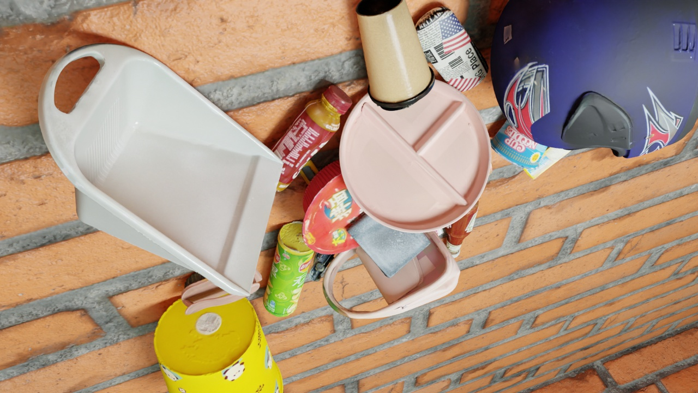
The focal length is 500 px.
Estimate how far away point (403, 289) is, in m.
0.868
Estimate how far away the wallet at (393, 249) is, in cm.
84.3
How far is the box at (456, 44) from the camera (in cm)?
71.2
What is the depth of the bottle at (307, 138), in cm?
72.0
